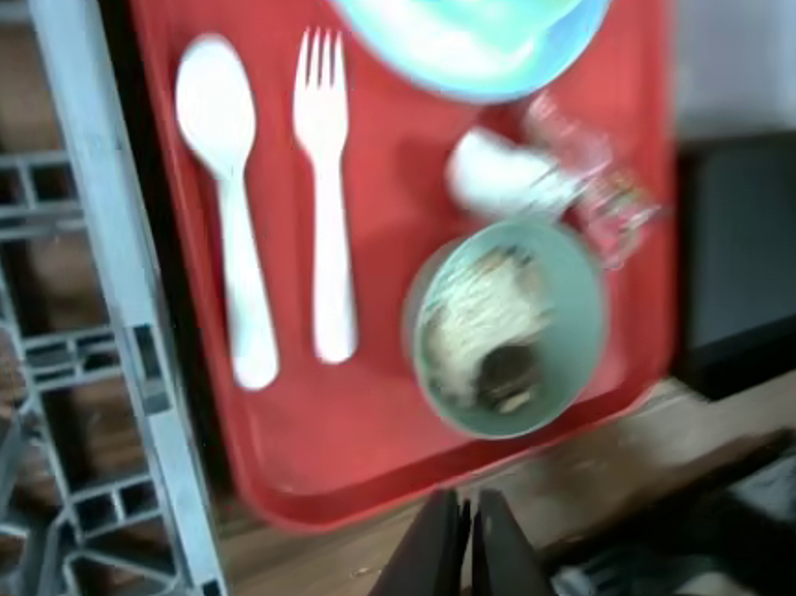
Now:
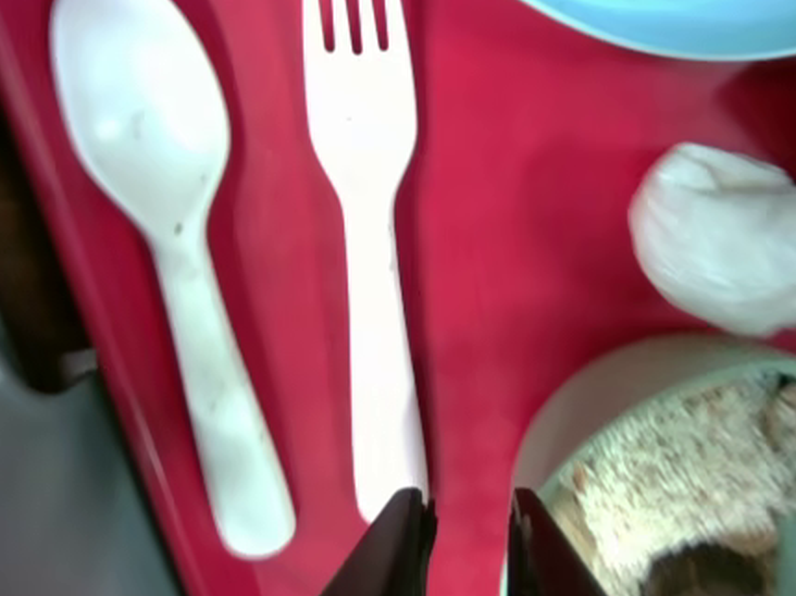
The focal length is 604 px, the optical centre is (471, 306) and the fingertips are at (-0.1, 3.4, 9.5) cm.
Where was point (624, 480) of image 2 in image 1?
[458, 317]
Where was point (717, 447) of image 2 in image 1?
[500, 295]
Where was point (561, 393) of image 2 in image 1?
[421, 273]
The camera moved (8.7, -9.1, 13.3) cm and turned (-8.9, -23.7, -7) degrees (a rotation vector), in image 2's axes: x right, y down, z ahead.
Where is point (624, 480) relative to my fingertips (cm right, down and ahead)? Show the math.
Match in image 1: (458, 317)
Lens distortion: small
Without the rotation = (458, 317) rotated by (8.9, 23.7, 7) degrees = (727, 233)
Parallax in y = 233 - 480 = -247 px
Pixels from centre = 233 - 306 = -73 px
Depth = (focal length * move down - pixels from centre * move ahead) / parallax = (604 * (-9.1) - (-73) * 13.3) / (-247) = (-5496.4 - (-970.9)) / (-247) = -4525.5 / (-247) = 18.3 cm
Right of the camera = (x - centre x) * depth / focal length = (624 - 471) * 18.3 / 604 = 4.6 cm
Down from the camera = (y - centre y) * depth / focal length = (480 - 306) * 18.3 / 604 = 5.3 cm
From the fingertips = (right, down, depth) - fingertips = (4.6, 5.3, 18.3) - (-0.1, 3.4, 9.5) = (4.7, 1.9, 8.8) cm
Would the fingertips close on that exact spot? no
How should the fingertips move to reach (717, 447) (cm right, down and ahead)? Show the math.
Match in image 1: (500, 295)
Lens distortion: small
Without the rotation = (500, 295) rotated by (8.9, 23.7, 7) degrees = (782, 213)
Parallax in y = 213 - 447 = -234 px
Pixels from centre = 213 - 306 = -93 px
Depth = (focal length * move down - pixels from centre * move ahead) / parallax = (604 * (-9.1) - (-93) * 13.3) / (-234) = (-5496.4 - (-1236.9)) / (-234) = -4259.5 / (-234) = 18.2 cm
Right of the camera = (x - centre x) * depth / focal length = (717 - 471) * 18.2 / 604 = 7.4 cm
Down from the camera = (y - centre y) * depth / focal length = (447 - 306) * 18.2 / 604 = 4.2 cm
From the fingertips = (right, down, depth) - fingertips = (7.4, 4.2, 18.2) - (-0.1, 3.4, 9.5) = (7.5, 0.8, 8.7) cm
Would the fingertips close on that exact spot? no
